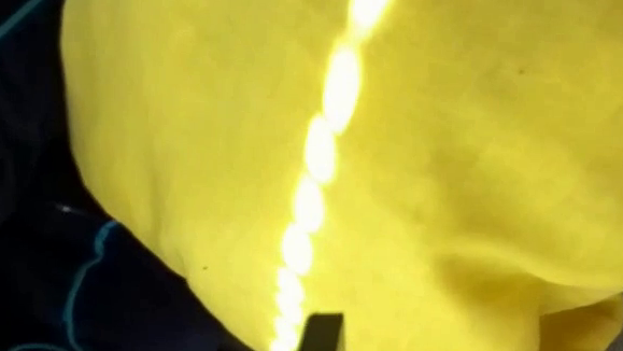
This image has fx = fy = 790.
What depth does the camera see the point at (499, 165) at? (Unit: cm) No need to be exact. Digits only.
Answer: 23
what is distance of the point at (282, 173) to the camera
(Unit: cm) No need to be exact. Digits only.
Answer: 27
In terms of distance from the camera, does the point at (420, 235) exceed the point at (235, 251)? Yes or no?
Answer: No.
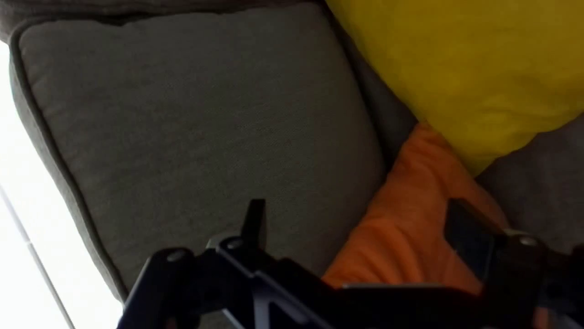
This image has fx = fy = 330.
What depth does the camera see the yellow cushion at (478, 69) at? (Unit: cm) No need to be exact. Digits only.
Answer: 45
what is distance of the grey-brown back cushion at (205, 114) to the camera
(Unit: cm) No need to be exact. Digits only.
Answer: 41
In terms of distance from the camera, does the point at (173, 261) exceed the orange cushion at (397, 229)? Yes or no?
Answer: No.
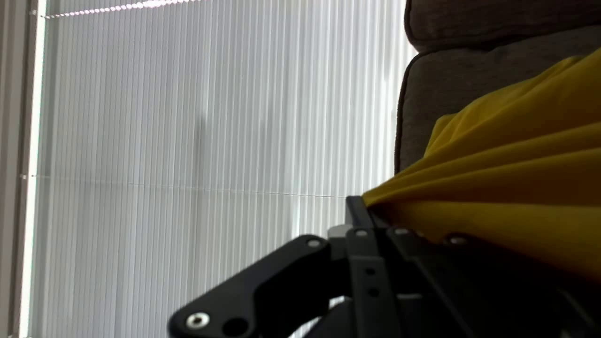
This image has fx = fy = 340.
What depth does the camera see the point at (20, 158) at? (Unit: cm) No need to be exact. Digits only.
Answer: 118
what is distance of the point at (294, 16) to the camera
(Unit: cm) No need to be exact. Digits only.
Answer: 92
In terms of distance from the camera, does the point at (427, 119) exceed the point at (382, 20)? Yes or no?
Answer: No.
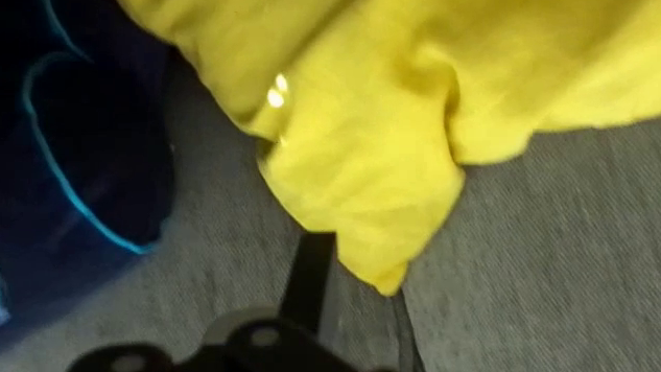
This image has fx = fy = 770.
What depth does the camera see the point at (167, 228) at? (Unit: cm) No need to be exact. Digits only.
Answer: 61
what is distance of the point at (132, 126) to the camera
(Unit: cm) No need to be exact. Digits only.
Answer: 55
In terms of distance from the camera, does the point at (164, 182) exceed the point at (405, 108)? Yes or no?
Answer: Yes.
